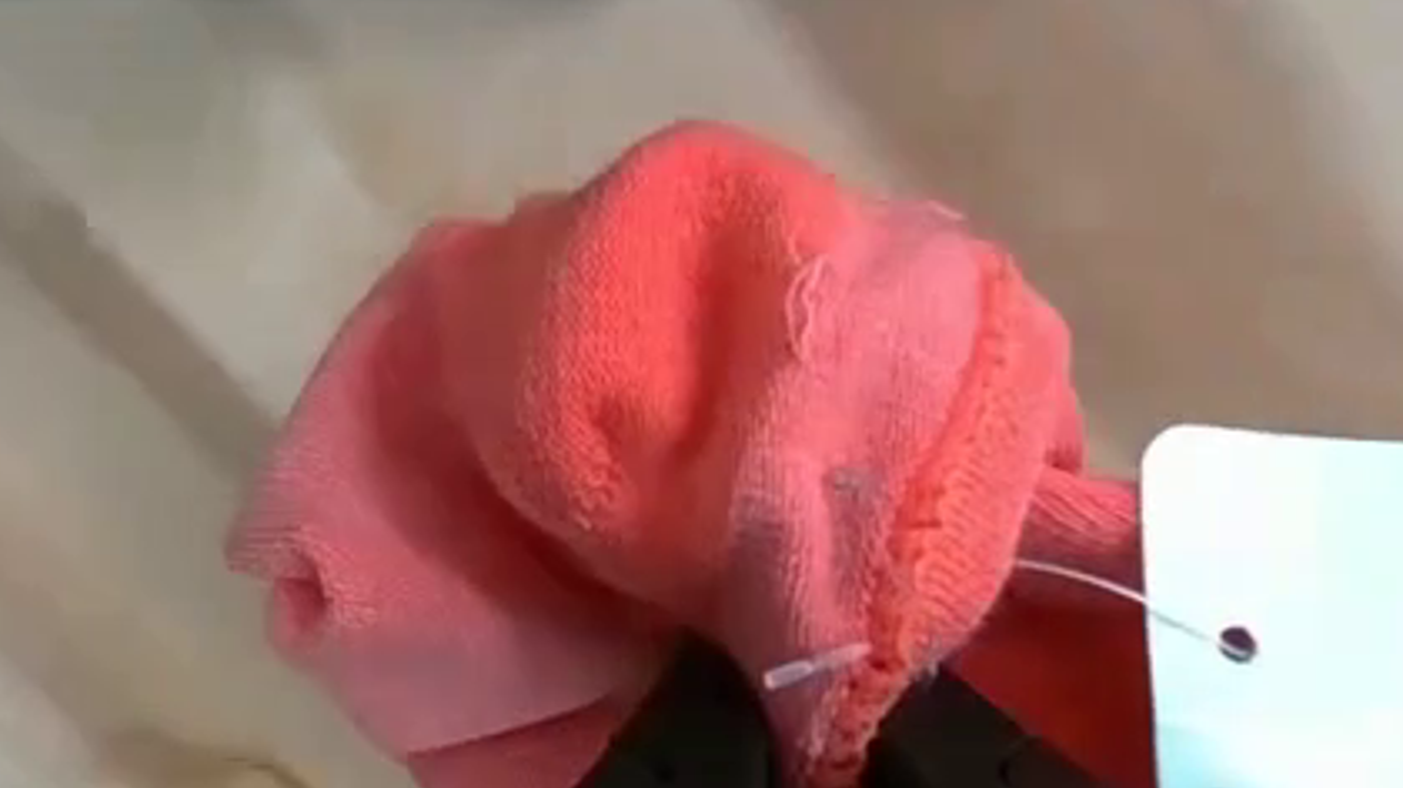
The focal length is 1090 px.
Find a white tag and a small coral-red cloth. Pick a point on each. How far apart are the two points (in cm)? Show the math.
White tag: at (1361, 639), depth ≈ 9.6 cm
Small coral-red cloth: at (709, 455), depth ≈ 8.9 cm
Difference across the image ≈ 6.1 cm
Depth difference = 9.6 - 8.9 = 0.7 cm
Total distance = √(difference across the image² + depth difference²) = √(6.1² + 0.7²) = 6.1 cm
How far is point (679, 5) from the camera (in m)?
0.127
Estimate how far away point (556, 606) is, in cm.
10.2
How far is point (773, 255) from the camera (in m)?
0.093
